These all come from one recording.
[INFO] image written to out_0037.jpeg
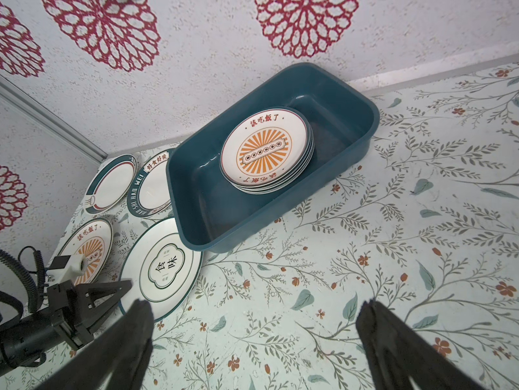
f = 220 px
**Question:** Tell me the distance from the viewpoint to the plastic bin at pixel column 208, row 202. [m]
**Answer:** 0.444 m

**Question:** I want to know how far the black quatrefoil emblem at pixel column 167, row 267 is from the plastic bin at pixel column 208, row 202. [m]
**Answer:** 0.135 m

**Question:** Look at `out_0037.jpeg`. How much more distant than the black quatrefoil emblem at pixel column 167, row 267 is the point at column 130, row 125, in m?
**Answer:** 0.216 m

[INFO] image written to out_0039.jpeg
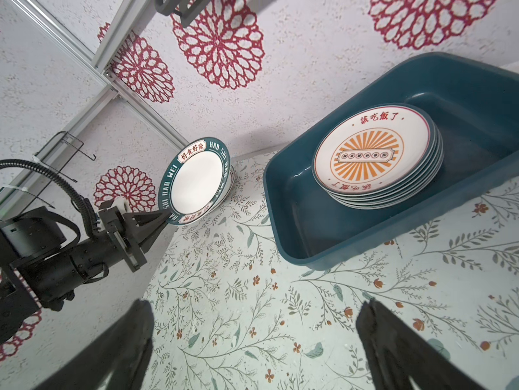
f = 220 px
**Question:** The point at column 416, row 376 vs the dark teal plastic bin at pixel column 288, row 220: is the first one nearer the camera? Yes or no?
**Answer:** yes

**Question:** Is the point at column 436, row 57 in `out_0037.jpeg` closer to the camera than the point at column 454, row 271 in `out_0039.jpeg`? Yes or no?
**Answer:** no

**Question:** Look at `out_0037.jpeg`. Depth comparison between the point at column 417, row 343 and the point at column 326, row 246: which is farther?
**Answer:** the point at column 326, row 246

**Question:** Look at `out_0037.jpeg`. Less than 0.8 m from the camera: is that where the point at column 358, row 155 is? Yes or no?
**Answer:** yes

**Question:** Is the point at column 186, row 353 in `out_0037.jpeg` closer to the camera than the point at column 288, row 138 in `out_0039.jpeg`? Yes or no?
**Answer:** yes

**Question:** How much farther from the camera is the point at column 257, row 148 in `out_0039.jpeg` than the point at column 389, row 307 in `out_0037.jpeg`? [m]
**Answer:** 0.436 m

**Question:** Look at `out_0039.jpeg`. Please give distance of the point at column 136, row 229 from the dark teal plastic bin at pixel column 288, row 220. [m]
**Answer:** 0.265 m

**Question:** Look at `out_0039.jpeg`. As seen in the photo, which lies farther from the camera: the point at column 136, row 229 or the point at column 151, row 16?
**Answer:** the point at column 151, row 16

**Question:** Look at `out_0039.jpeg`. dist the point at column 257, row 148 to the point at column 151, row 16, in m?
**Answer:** 0.394 m

